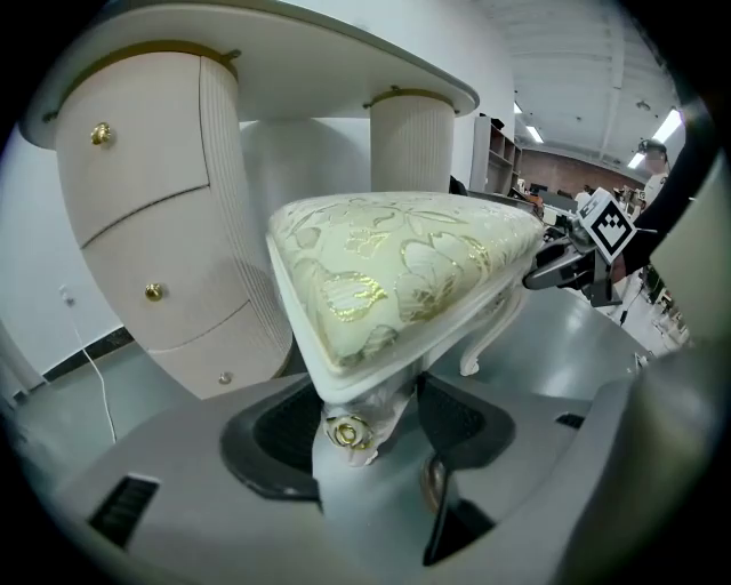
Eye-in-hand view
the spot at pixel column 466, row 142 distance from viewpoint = 852mm.
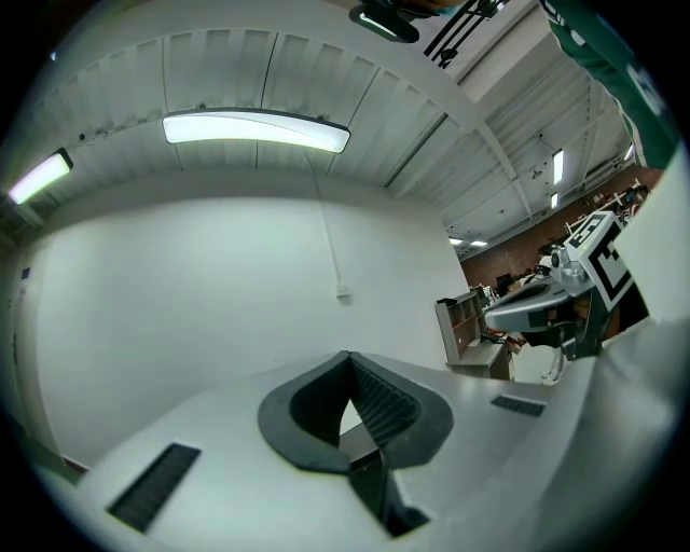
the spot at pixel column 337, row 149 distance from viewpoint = 962mm.
